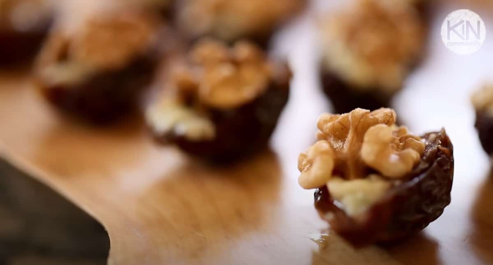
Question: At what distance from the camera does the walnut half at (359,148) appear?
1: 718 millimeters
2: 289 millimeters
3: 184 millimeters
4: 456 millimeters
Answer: 3

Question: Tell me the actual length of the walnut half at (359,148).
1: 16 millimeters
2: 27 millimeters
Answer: 2

